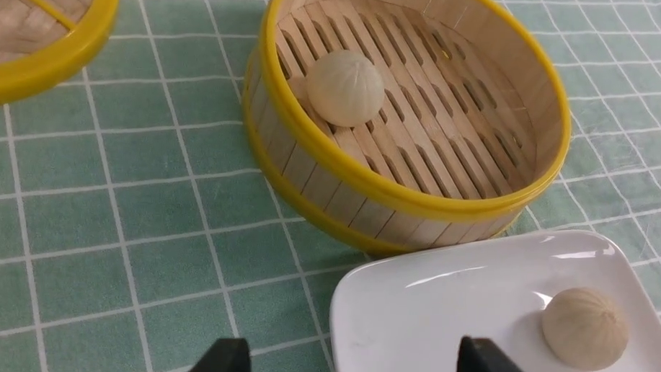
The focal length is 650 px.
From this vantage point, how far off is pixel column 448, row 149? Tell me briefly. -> Pixel column 448, row 149 is at a depth of 0.462 metres.
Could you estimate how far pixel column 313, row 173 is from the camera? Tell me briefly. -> The camera sees pixel column 313, row 173 at a depth of 0.388 metres.
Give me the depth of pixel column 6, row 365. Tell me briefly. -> The depth of pixel column 6, row 365 is 0.316 metres.
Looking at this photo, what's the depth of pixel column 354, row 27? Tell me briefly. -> Pixel column 354, row 27 lies at roughly 0.503 metres from the camera.
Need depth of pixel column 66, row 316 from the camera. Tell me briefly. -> Pixel column 66, row 316 appears at a camera distance of 0.338 metres.
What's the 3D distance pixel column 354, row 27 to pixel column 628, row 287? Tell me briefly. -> Pixel column 354, row 27 and pixel column 628, row 287 sit about 0.279 metres from each other.
